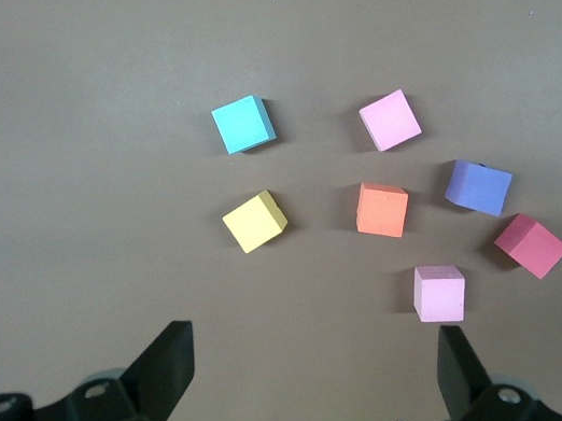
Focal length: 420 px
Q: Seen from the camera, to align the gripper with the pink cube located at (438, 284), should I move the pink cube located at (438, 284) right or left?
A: left
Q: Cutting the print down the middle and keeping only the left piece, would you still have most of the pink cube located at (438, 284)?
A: no
